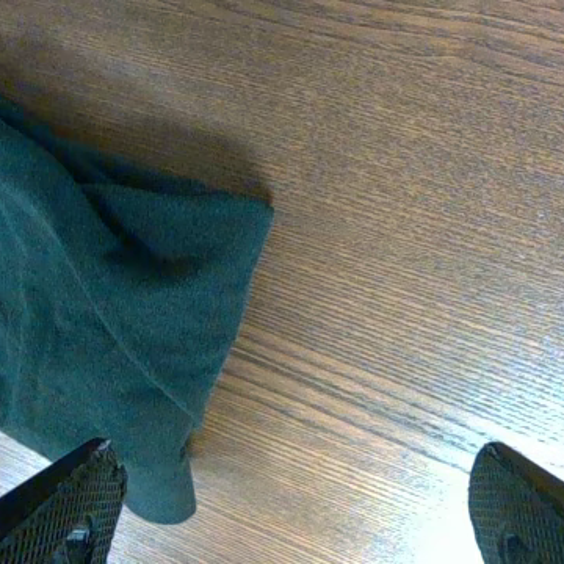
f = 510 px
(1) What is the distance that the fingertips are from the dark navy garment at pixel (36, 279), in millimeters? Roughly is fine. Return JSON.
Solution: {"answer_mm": 206}
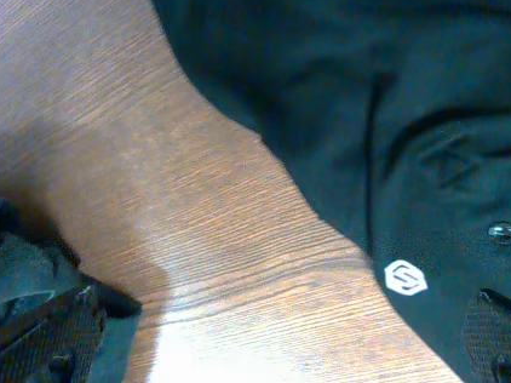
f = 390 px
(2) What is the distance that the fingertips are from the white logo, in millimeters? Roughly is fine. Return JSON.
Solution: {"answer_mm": 155}
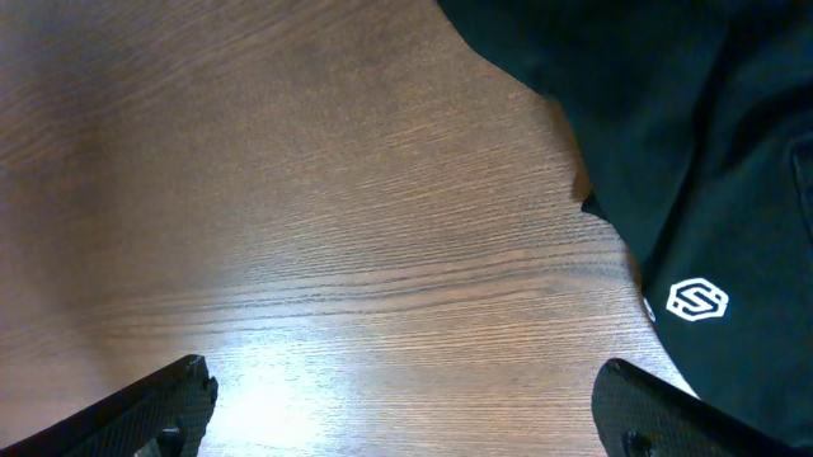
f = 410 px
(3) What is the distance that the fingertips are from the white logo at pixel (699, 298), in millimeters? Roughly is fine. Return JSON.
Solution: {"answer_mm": 160}
